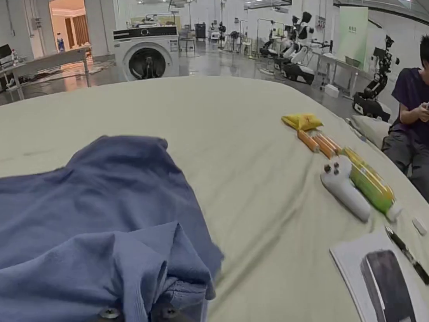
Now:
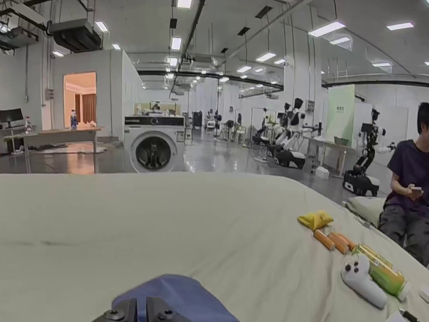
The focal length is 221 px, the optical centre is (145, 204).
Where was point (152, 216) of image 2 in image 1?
[126, 117]
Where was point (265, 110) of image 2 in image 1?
[273, 22]
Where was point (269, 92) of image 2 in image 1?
[277, 5]
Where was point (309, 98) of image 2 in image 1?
[319, 14]
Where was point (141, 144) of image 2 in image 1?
[133, 56]
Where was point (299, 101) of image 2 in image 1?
[307, 15]
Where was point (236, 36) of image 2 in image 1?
out of view
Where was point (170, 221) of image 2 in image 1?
[143, 120]
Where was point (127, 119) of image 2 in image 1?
[116, 34]
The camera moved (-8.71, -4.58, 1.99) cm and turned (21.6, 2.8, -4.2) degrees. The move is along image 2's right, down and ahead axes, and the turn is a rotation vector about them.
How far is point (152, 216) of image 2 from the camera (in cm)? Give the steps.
Match in image 1: (126, 117)
Lens distortion: small
Corrected for the turn = (126, 117) rotated by (-21.6, -2.8, 4.2) degrees = (120, 203)
Parallax in x = 120 - 152 = -32 px
Pixels from centre = 120 - 145 = -25 px
Depth = (focal length · move right - pixels from centre · move ahead) / parallax = (221 · (-8.71) - (-25) · 1.99) / (-32) = (-1924.91 - (-49.75)) / (-32) = -1875.16 / (-32) = 58.6 cm
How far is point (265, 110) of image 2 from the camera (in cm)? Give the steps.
Match in image 1: (273, 22)
Lens distortion: too large to triangulate
Depth by eye ≈ 649.2 cm
